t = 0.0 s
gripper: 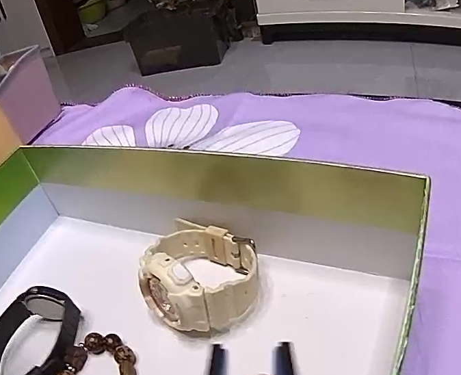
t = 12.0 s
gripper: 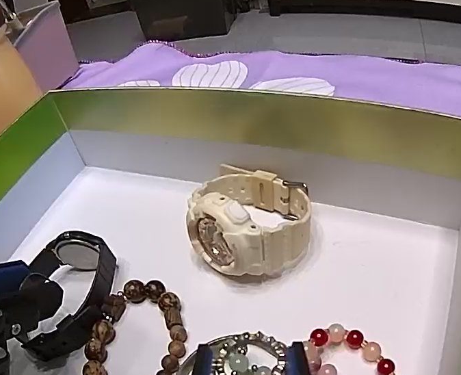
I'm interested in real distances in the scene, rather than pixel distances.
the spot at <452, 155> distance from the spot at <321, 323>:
0.10 m
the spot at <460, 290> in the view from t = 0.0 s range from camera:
0.20 m
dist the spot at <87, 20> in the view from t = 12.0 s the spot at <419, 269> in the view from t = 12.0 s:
2.63 m
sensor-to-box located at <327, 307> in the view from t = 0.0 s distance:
0.21 m
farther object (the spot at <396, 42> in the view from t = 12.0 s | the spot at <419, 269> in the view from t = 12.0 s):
the spot at <396, 42> in the view from t = 12.0 s
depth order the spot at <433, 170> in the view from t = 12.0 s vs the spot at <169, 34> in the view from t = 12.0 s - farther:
the spot at <169, 34> in the view from t = 12.0 s
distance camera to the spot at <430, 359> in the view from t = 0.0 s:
0.18 m
